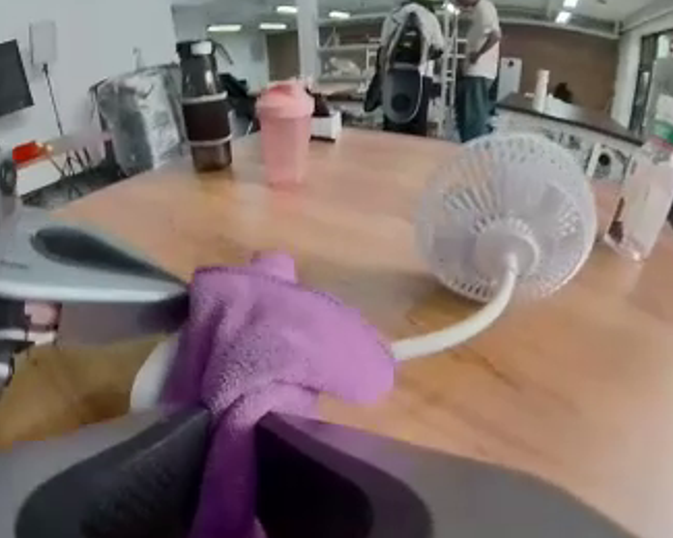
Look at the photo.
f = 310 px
Depth of the point at (375, 259) from the viewer? Answer: 350 mm.
Tell me how far into the scene the white fan at (508, 218) sits, measured from the camera. Answer: 241 mm.
What is the distance between the camera and the purple cloth at (257, 340)? Answer: 106 mm.
How far into the scene is the point at (456, 319), counting from the camera? Answer: 285 mm.
How much farther from the viewer is the point at (116, 58) than the point at (127, 373)? Answer: 2220 mm.
